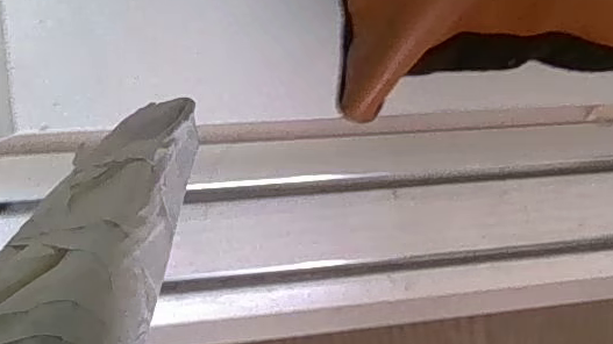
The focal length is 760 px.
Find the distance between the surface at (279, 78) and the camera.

341 millimeters

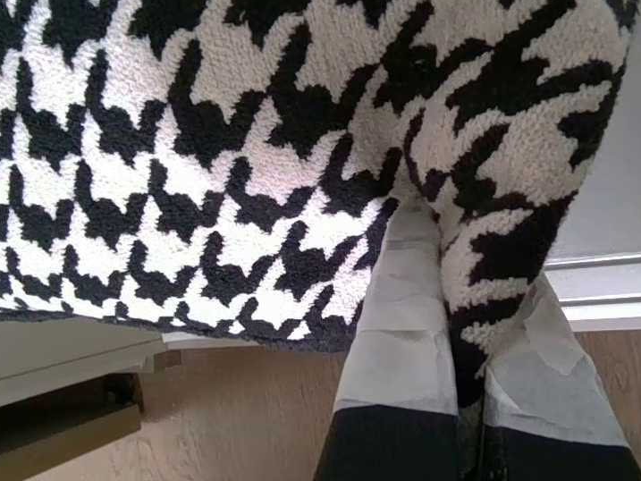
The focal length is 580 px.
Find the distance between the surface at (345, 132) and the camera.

135 millimeters

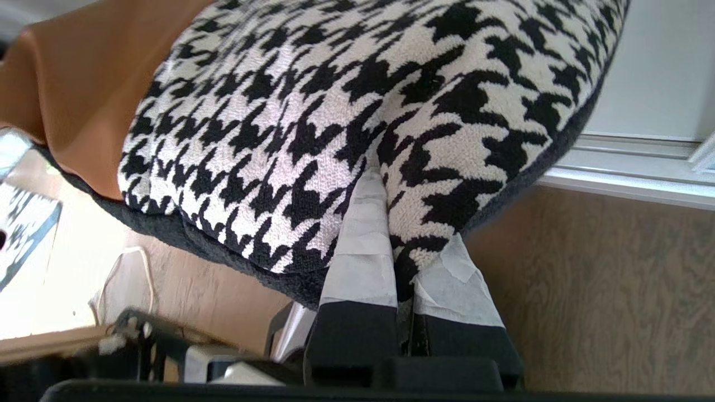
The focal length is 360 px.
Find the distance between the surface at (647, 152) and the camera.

637 millimeters

